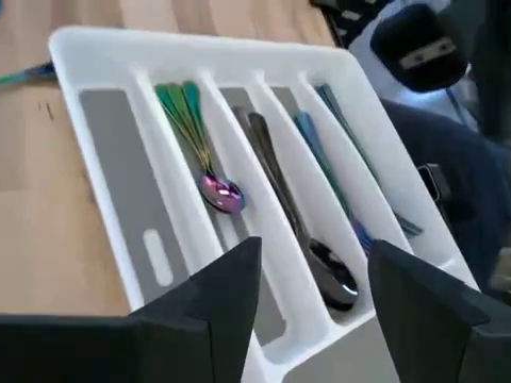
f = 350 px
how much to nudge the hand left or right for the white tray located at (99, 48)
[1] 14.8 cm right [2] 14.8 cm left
2
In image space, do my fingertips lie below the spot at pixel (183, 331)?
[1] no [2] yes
1
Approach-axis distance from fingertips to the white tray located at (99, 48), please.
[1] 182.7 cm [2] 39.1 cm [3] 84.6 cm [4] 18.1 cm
4
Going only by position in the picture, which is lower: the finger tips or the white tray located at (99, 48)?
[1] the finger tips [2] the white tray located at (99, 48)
1
